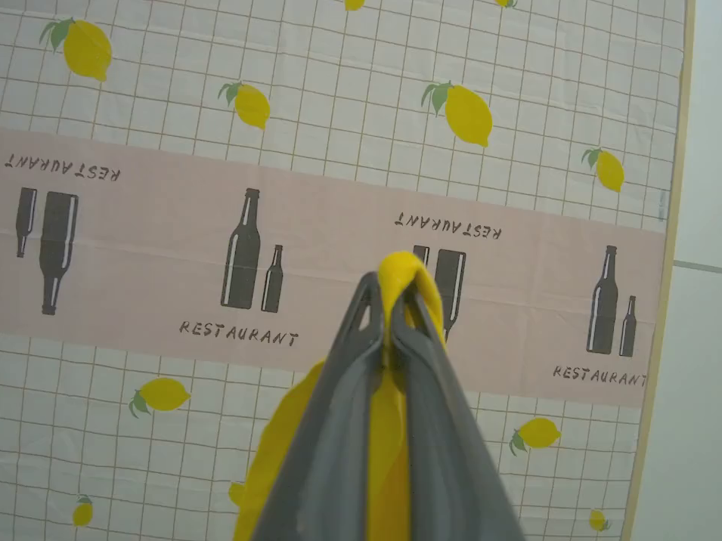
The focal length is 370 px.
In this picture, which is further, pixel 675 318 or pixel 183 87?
pixel 675 318

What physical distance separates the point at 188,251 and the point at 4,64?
15.31 inches

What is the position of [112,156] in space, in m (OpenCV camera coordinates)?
(-0.365, -0.167, 0.540)

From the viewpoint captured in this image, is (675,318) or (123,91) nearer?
(123,91)

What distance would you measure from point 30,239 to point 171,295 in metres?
0.218

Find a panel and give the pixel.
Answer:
(190, 226)

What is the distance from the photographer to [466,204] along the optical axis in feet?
1.905

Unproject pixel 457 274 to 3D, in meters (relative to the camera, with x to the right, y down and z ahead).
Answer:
(0.150, 0.005, 0.583)

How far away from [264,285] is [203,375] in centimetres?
16.0

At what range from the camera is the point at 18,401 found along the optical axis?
0.543 metres

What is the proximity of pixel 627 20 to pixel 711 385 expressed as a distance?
2.656ft

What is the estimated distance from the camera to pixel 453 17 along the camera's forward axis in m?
0.569

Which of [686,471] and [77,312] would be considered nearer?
[77,312]

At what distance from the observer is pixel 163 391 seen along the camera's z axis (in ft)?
1.827

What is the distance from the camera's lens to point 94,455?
553 mm

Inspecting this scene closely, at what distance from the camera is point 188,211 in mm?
551

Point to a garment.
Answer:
[398,273]

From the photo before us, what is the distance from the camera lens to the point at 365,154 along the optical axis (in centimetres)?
56.7

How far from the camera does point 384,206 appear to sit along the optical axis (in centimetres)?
57.1
